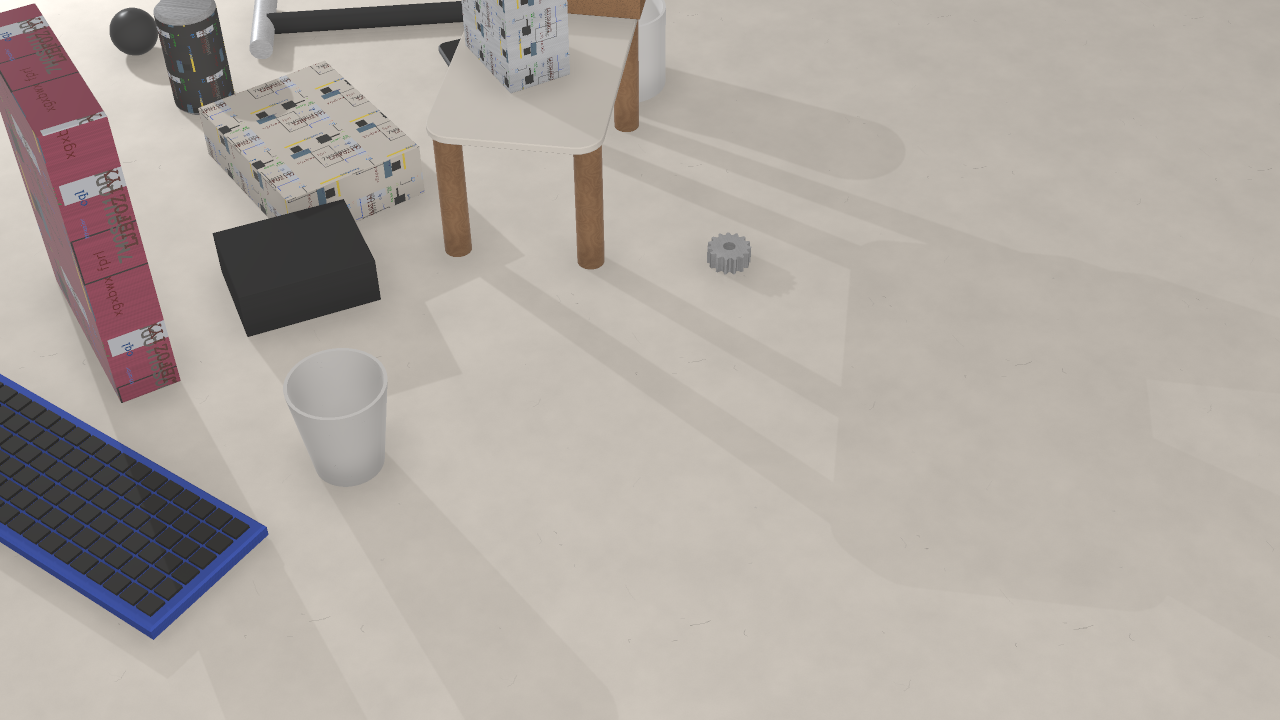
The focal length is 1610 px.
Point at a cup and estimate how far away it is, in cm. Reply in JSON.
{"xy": [338, 394], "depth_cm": 139.5}
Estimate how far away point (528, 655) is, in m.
1.25
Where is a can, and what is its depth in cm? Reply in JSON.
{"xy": [193, 52], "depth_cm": 172.9}
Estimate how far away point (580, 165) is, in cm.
150.8
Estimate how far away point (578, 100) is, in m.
1.53
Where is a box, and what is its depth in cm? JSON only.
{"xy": [82, 204], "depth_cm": 131.3}
